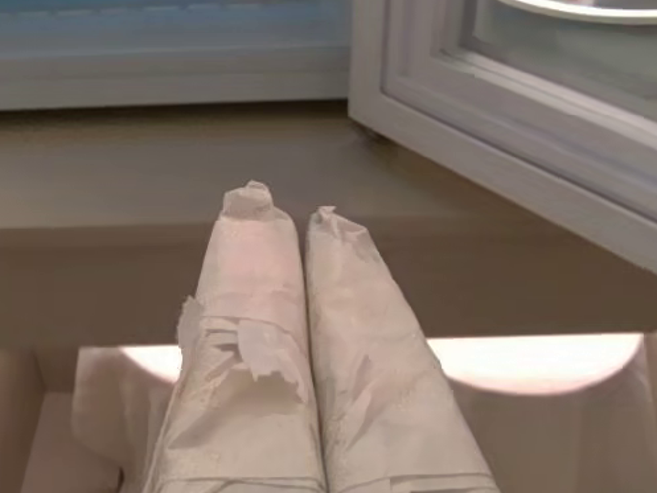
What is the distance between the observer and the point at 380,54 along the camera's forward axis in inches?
19.78

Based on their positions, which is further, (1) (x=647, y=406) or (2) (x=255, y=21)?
(1) (x=647, y=406)

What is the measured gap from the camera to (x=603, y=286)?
0.537 meters

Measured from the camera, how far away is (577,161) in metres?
0.429

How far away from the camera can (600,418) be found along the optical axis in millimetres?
755

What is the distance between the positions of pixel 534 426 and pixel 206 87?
397 millimetres

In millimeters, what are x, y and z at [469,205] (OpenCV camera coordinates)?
(78, -22, 505)

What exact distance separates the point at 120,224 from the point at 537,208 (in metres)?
0.224

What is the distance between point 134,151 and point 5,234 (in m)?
0.103

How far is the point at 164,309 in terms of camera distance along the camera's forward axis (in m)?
0.526

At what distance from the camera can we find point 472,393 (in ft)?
2.395

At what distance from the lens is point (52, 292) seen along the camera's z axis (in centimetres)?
51.1

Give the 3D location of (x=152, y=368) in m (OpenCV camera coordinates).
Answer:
(-0.155, 0.107, 0.739)

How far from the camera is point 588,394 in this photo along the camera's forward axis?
74.0cm

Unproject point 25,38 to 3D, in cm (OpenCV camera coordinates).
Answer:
(-20.2, -13.8, 56.3)

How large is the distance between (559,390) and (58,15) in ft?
1.605

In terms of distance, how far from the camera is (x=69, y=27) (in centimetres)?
57.7

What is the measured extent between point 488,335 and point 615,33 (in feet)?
0.702

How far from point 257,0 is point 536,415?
402mm

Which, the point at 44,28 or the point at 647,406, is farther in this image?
the point at 647,406
